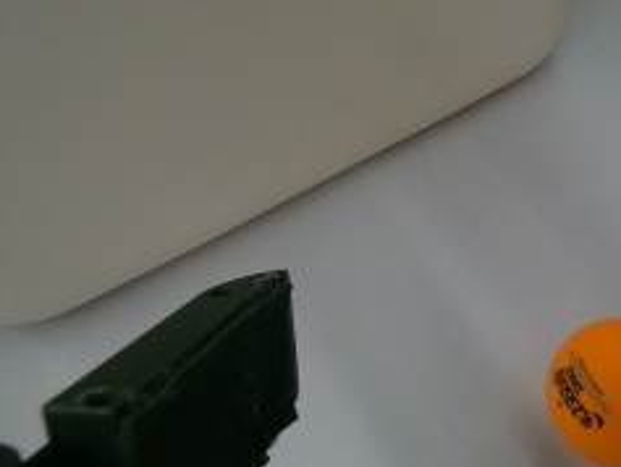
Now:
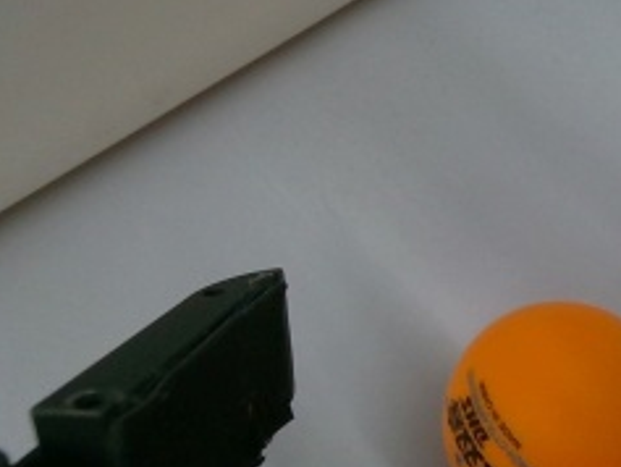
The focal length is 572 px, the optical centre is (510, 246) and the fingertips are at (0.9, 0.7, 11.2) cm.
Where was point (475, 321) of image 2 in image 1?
[547, 337]
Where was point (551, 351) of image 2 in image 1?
out of view
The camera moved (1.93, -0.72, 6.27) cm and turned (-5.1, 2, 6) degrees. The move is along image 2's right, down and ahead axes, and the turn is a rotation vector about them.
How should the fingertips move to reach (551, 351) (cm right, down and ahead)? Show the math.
Match in image 1: out of view, so can't triangulate
Estimated depth ≈ 8.8 cm
Right of the camera = (x - centre x) * depth / focal length = (551 - 510) * 8.8 / 572 = 0.6 cm
Down from the camera = (y - centre y) * depth / focal length = (351 - 246) * 8.8 / 572 = 1.6 cm
Offset = (right, down, depth) - fingertips = (0.6, 1.6, 8.8) - (0.9, 0.7, 11.2) = (-0.3, 0.9, -2.4) cm
Between the fingers? maybe
